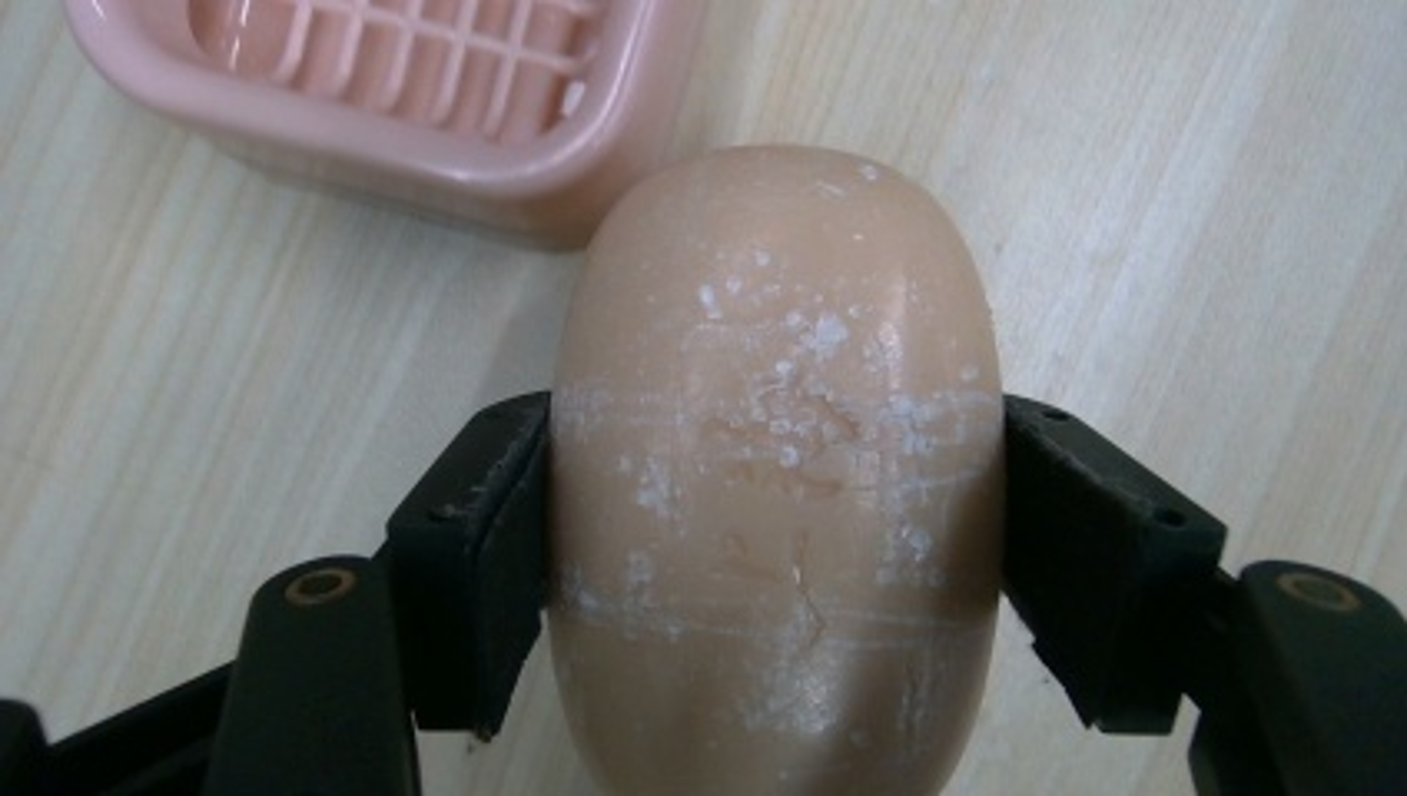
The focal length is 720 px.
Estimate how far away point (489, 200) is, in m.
0.104
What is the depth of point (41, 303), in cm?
13.3
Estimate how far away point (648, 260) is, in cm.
8.1
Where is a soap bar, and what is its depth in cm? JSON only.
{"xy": [778, 389], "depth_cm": 7.6}
